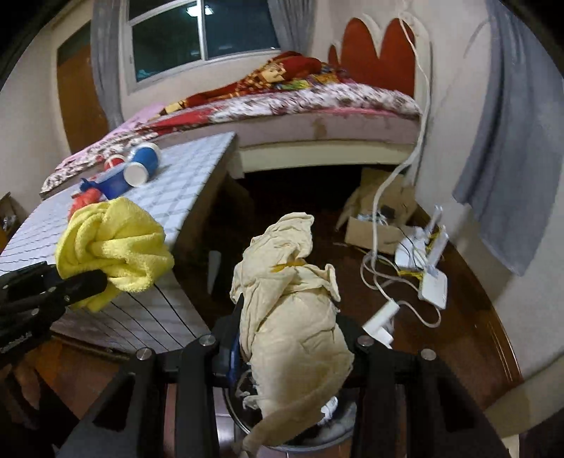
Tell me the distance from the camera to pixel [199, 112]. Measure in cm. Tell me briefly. About 61.9 cm from the camera.
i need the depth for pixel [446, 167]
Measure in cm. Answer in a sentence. Its depth is about 62.1 cm.
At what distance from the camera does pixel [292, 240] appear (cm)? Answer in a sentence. Pixel [292, 240] sits about 12.6 cm away.
